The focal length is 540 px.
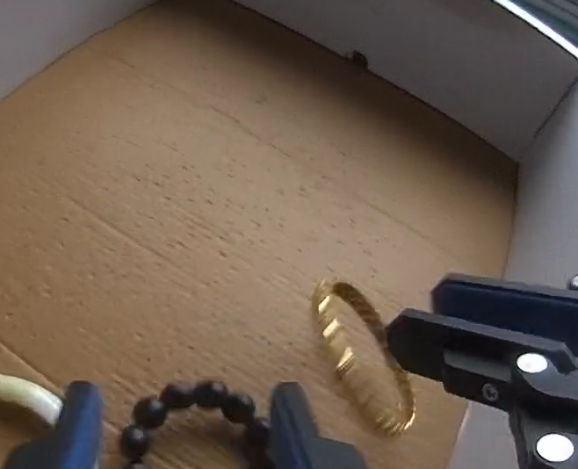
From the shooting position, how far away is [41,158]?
9.98 inches

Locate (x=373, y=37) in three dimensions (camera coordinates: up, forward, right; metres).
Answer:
(0.141, 0.373, 0.065)

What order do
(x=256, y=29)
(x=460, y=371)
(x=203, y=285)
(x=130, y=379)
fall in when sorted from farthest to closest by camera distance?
(x=256, y=29) → (x=203, y=285) → (x=130, y=379) → (x=460, y=371)

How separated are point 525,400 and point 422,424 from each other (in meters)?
0.13

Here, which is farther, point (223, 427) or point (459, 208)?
point (459, 208)

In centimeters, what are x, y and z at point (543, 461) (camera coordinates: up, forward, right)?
(-4.0, 8.7, 4.9)

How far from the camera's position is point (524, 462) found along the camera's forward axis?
94 millimetres

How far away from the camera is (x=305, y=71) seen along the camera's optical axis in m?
0.36

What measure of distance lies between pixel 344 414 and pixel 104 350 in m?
0.11

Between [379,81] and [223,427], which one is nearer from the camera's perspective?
[223,427]

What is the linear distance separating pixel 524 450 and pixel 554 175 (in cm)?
24.8

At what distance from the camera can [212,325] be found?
230 millimetres

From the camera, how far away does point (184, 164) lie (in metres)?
0.28

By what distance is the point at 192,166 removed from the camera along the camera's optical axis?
0.28 metres

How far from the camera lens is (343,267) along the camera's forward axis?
272mm

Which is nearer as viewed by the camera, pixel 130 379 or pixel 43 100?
pixel 130 379

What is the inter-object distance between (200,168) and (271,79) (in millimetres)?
100

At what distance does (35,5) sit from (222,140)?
0.13 meters

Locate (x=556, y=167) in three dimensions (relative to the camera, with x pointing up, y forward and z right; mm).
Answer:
(41, 302, 165)

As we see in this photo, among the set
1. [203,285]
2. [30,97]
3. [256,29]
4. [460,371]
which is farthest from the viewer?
[256,29]

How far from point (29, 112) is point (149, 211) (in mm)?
94

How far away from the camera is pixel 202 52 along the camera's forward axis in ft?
1.13

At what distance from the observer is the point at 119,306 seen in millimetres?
221
